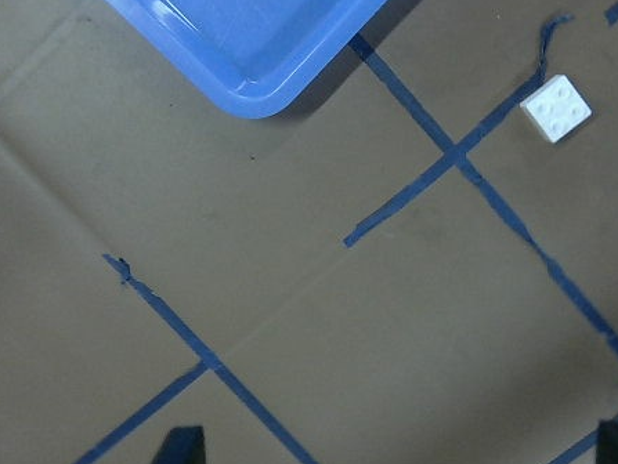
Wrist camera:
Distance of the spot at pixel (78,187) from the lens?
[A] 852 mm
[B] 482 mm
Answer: B
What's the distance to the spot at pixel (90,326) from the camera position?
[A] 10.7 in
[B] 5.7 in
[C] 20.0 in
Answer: C
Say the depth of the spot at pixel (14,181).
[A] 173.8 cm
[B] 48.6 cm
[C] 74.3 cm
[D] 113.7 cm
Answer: B
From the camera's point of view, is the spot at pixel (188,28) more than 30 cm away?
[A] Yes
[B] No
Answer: A
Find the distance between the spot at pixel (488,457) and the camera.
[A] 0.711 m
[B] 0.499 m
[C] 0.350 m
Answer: B
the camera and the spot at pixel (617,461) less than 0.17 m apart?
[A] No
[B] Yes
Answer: B
